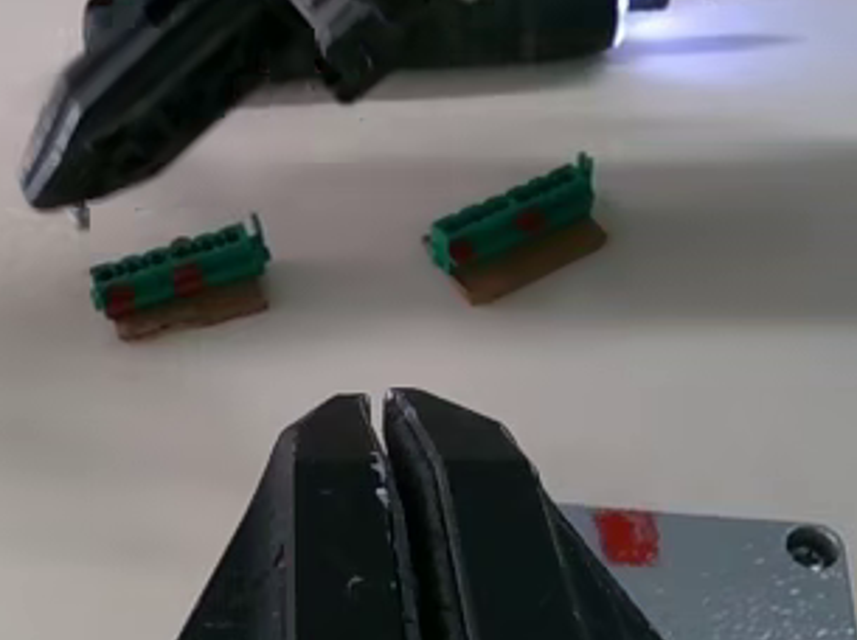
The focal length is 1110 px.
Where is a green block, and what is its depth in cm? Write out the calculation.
Location: (546, 203)
Edges: (434, 255), (593, 182)
Size in the image = sqrt((593 - 434)^2 + (255 - 182)^2) = 175 px
True size ≈ 4.6 cm
Depth = focal length * true size / size in the image = 1110 * 4.6 / 175 = 29.2 cm
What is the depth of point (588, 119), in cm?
33.6
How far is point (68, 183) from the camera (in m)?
0.285
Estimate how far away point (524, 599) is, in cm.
6.7
